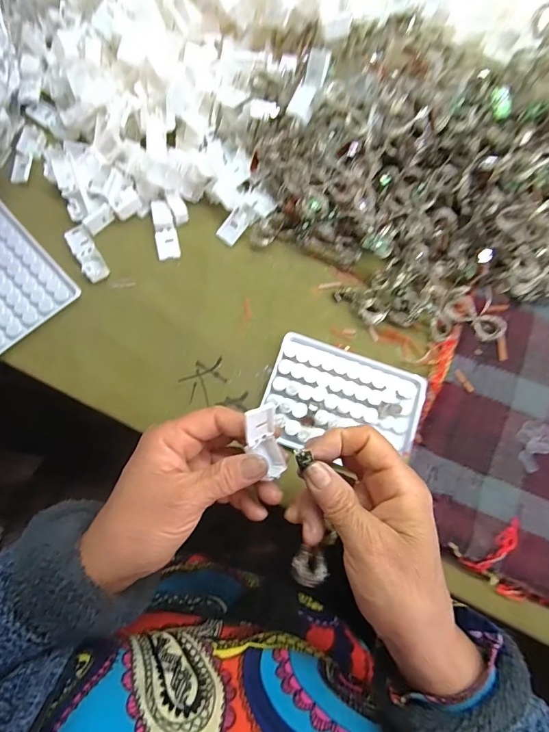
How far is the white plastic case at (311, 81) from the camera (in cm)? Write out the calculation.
Endpoints: (325, 49), (296, 118)
Real size ≈ 6.3 cm
Size in pixels = sqrt((325 - 296)^2 + (118 - 49)^2) = 75 px
Focal length ≈ 410 px
Depth = focal length * real size / size in pixels = 410 * 6.3 / 75 = 34.4 cm
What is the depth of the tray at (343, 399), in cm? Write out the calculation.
Endpoints: (268, 382), (416, 434)
Real size ≈ 13.2 cm
Size in pixels = sqrt((416 - 268)^2 + (434 - 382)^2) = 157 px
Depth = focal length * real size / size in pixels = 410 * 13.2 / 157 = 34.5 cm
